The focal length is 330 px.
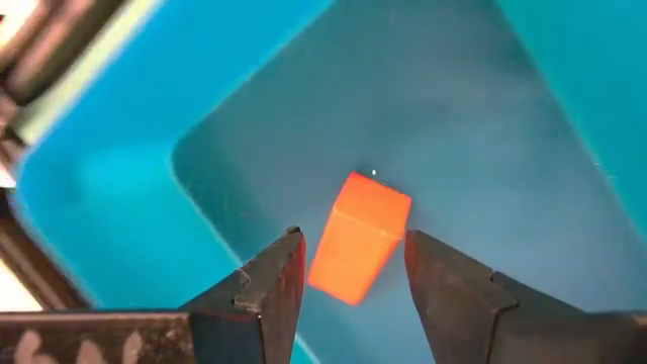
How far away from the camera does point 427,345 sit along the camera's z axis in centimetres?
17.6

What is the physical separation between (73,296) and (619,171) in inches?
11.95

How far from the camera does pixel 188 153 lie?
0.572ft

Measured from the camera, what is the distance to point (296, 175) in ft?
0.539

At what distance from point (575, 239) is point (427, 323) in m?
0.100

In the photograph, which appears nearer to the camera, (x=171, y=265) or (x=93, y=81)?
(x=93, y=81)

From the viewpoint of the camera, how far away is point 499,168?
14.2 cm

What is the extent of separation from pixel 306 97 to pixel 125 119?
0.247ft

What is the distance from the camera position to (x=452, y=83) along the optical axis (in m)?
0.137

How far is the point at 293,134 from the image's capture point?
159mm

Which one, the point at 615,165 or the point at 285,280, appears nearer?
the point at 285,280

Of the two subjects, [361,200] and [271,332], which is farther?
[361,200]

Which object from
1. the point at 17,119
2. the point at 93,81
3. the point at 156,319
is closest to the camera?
the point at 156,319

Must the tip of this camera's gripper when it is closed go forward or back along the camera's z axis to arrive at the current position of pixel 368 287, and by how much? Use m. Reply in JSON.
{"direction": "forward", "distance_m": 0.041}

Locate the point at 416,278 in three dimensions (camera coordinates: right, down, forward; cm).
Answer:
(2.6, 2.7, 9.5)

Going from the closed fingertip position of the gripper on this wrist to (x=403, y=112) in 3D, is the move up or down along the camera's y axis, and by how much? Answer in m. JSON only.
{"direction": "up", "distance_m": 0.051}

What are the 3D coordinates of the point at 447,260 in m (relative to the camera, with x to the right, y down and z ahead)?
(0.030, 0.019, 0.080)

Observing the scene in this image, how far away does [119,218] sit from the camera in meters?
0.140

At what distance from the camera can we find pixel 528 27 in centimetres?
12.3

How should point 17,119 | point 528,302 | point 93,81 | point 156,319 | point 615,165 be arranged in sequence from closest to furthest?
point 156,319 < point 528,302 < point 93,81 < point 615,165 < point 17,119

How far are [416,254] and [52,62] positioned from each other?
196 mm

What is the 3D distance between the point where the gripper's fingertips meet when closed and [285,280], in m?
0.039

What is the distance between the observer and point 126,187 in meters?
0.150

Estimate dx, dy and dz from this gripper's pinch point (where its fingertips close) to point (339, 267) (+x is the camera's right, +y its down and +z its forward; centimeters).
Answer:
(-0.4, 1.8, 3.8)

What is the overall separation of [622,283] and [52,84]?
0.297 metres

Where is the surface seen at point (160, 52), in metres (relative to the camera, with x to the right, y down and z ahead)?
(-0.053, -0.043, 0.104)

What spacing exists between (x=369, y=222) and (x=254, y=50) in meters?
0.087
